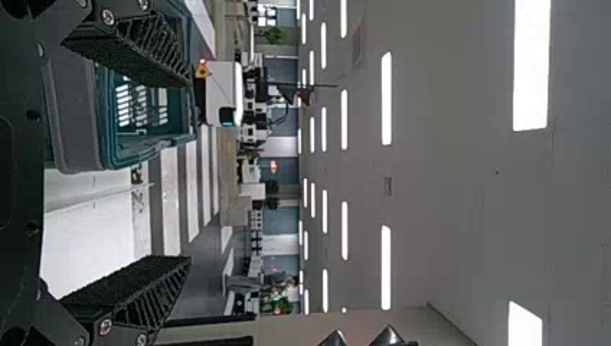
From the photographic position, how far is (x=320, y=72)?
361.99 inches

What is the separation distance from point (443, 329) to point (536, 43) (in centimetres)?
237.7

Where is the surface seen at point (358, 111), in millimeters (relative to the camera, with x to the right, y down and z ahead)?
(965, -1102, 5760)

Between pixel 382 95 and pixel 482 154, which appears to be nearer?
pixel 482 154

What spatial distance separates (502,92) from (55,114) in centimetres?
259.0

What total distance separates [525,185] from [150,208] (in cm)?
288.6

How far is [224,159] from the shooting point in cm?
681.7

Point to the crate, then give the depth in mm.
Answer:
(71, 108), 228 mm

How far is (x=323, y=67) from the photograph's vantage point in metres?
8.576

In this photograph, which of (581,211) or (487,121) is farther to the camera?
(487,121)

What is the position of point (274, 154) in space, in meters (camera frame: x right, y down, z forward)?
(-1.189, -0.633, 11.976)

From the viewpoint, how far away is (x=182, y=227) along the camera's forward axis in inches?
145.40

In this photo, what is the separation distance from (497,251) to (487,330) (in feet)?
2.156

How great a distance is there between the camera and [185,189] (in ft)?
12.664

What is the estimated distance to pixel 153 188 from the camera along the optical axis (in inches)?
109.61

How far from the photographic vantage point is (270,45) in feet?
37.540

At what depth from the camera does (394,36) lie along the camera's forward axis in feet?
13.553

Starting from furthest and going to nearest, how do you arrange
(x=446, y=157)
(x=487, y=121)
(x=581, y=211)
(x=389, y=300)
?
(x=389, y=300)
(x=446, y=157)
(x=487, y=121)
(x=581, y=211)
